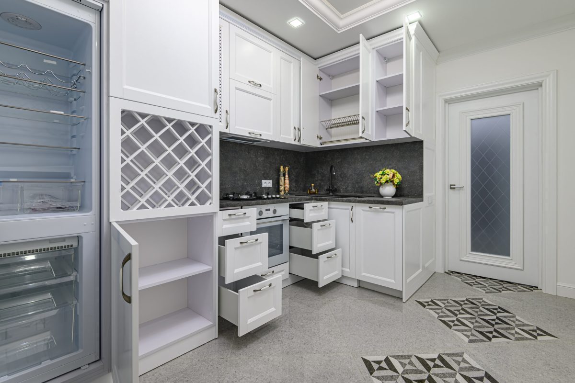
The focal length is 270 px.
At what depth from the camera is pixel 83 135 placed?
1409 millimetres

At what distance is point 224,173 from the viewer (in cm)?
268

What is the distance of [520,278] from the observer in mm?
2729

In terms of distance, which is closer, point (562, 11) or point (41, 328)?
point (41, 328)

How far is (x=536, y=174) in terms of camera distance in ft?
8.62

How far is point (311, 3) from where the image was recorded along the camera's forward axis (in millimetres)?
2281

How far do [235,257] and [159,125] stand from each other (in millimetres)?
1044

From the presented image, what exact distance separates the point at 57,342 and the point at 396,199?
247cm

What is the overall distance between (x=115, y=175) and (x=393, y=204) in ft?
6.72

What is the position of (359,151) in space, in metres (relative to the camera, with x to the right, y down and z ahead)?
(0.88, -0.49, 3.27)

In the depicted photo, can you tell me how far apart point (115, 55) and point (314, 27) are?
1.89m

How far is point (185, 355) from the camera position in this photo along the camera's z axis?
5.32ft

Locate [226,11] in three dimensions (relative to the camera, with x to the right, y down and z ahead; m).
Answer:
(-0.51, -1.53, 2.25)

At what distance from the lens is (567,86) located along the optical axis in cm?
242

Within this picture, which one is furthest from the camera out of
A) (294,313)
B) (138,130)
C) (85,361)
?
(294,313)

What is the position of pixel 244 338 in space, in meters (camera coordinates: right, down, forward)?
(-0.29, 1.00, 1.80)

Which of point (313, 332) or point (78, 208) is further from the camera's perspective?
point (313, 332)

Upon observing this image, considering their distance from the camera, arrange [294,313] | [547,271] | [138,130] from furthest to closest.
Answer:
[547,271]
[294,313]
[138,130]

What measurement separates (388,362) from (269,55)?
2.71 m

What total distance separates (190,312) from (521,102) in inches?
143

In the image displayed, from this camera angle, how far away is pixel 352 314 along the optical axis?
2.13 m

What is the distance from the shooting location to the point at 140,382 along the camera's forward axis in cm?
141

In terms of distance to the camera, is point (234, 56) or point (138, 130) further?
point (234, 56)
